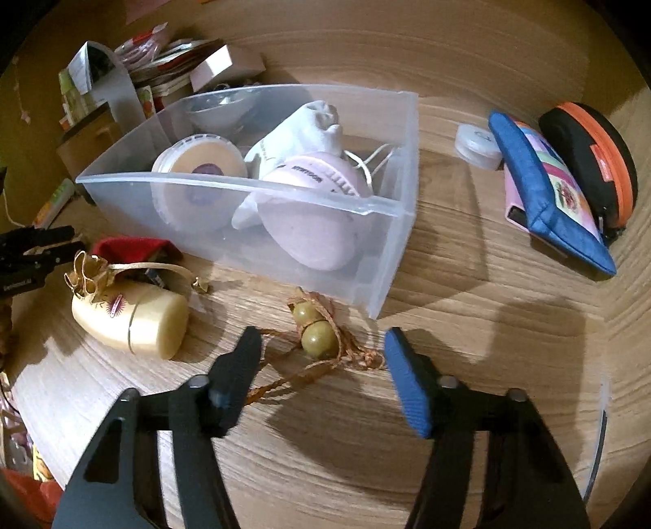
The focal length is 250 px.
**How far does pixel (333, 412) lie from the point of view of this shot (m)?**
0.108 metres, roughly.

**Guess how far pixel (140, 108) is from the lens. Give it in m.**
The camera is 0.208 metres from pixel (140, 108).

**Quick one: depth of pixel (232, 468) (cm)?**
About 9.0 centimetres.

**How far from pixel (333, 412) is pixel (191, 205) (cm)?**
Just about 12.4 centimetres.

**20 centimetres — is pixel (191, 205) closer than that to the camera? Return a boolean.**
true

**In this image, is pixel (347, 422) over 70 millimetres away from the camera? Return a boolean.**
true

